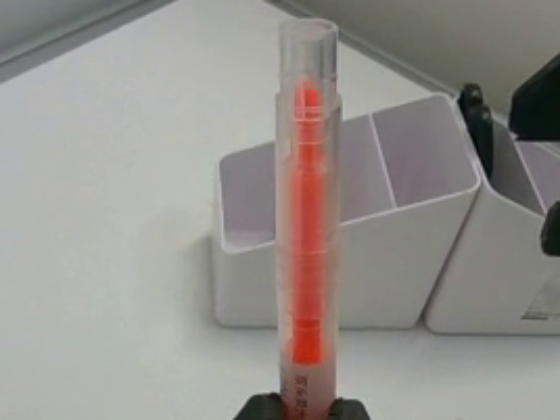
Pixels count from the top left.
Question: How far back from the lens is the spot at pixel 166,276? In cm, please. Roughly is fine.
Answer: 57

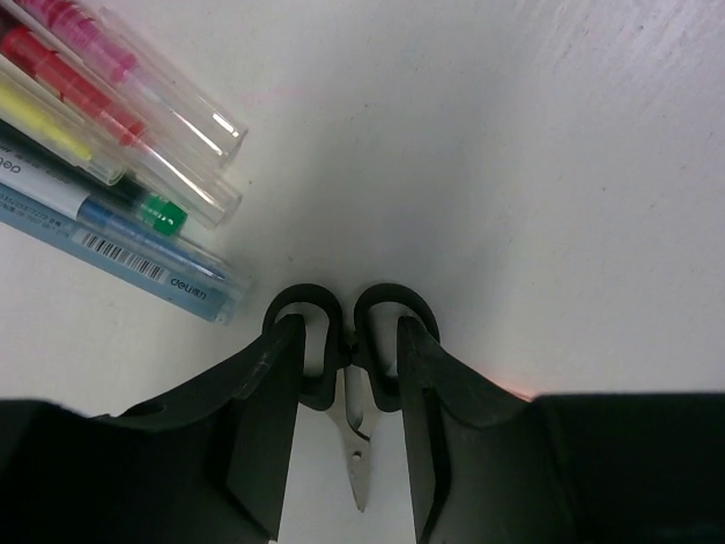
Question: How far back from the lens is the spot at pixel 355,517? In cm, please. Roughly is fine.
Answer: 20

